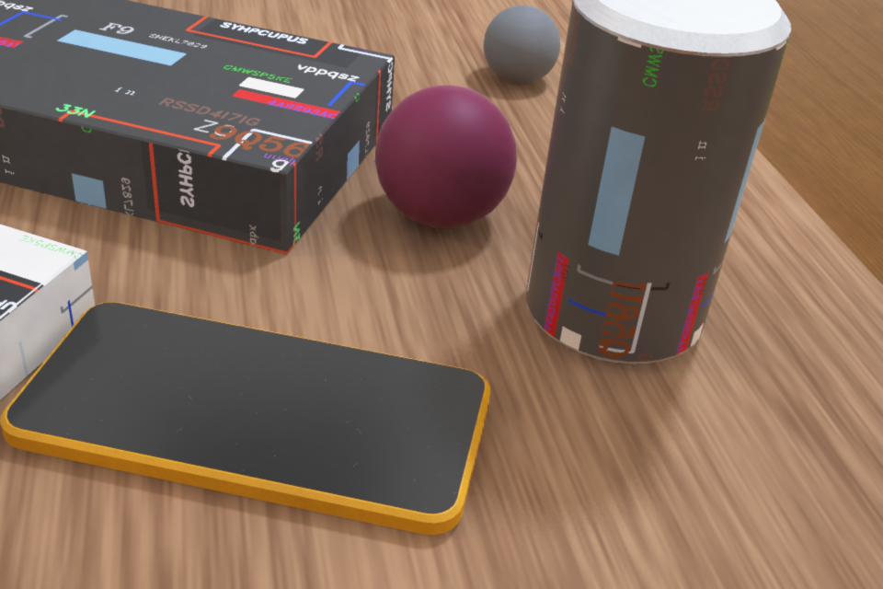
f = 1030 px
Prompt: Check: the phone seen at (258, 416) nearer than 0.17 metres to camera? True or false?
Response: false

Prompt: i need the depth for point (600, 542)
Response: 0.295 metres

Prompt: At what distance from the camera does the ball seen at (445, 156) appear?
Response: 0.384 metres

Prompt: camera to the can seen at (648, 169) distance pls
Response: 0.311 metres

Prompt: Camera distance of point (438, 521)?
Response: 0.288 metres

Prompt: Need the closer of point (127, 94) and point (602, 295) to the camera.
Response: point (602, 295)

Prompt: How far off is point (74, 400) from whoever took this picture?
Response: 0.313 metres

